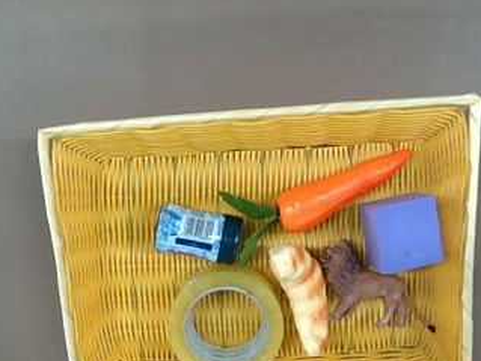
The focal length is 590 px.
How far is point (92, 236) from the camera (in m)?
0.573
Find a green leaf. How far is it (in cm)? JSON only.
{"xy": [254, 210], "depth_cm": 56.0}
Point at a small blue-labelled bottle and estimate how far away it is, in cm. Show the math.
Pixel: (211, 236)
Opposite edges: (156, 225), (239, 241)
Apparent size = sqrt((239 - 156)^2 + (241 - 225)^2) = 85 px
True size: about 7.8 cm
Distance = focal length * true size / apparent size = 590 * 7.8 / 85 = 54.1 cm
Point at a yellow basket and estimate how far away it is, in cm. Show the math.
Pixel: (110, 172)
Opposite edges: (59, 279), (473, 248)
Apparent size = sqrt((473 - 59)^2 + (279 - 248)^2) = 415 px
True size: about 38.1 cm
Distance = focal length * true size / apparent size = 590 * 38.1 / 415 = 54.2 cm
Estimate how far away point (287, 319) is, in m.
0.603
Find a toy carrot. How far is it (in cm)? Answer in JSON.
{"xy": [305, 206], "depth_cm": 54.8}
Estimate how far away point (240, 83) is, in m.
0.561
